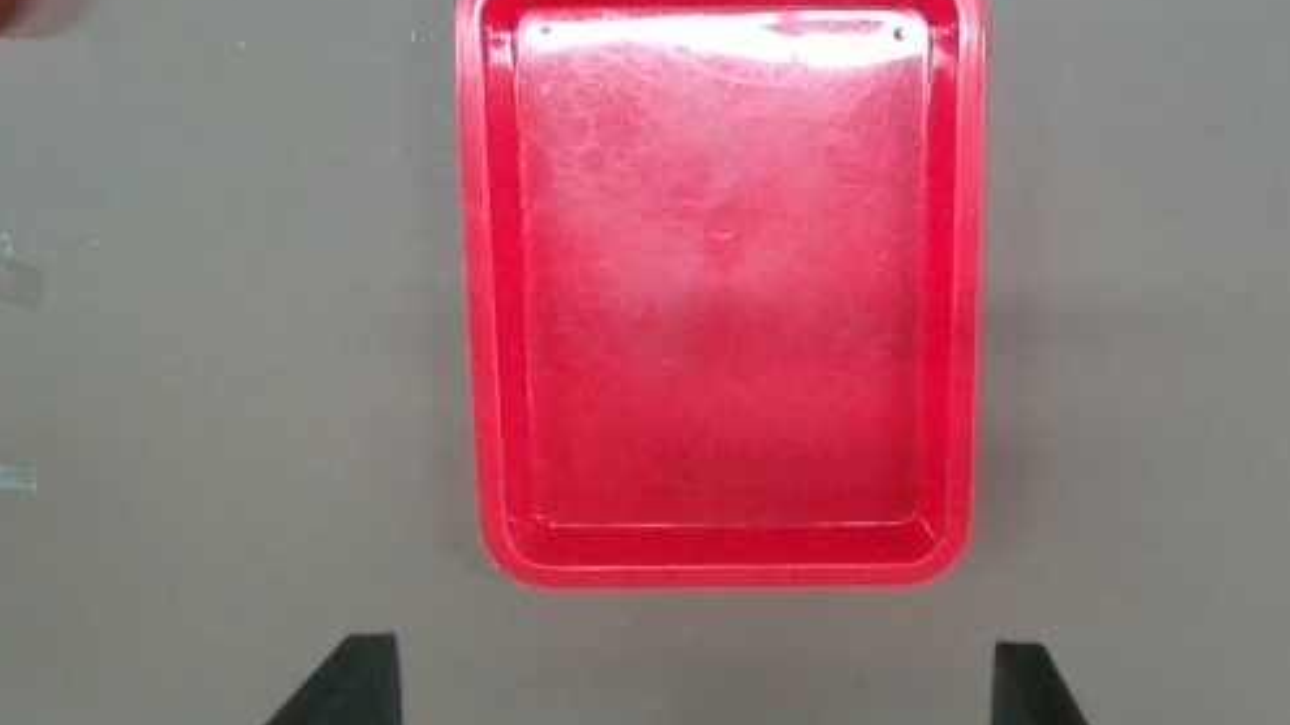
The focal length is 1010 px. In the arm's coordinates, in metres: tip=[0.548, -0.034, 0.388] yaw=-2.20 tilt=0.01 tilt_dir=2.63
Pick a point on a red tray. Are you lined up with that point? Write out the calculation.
Red tray: pixel (488, 269)
Spot straight below the gripper: (745, 312)
Error right in the picture ~ -0.130 m
Error up in the picture ~ 0.028 m
Picture right, in the arm's axes = (cos(yaw), sin(yaw)) = (cos(-2.20), sin(-2.20)) = (-0.589, -0.808)
Picture up, in the arm's axes = (-sin(yaw), cos(yaw)) = (0.808, -0.589)
Move = error right * picture right + error up * picture up = -0.130 * (-0.589, -0.808) + 0.028 * (0.808, -0.589) = (0.099, 0.089) m
New position = tip + move = (0.548, -0.034) + (0.099, 0.089) = (0.647, 0.055) m
Length of the move = sqrt(0.099**2 + 0.089**2) = 0.133 m
Lined up (within 0.02 m)? 0.133 >= 0.02, so no
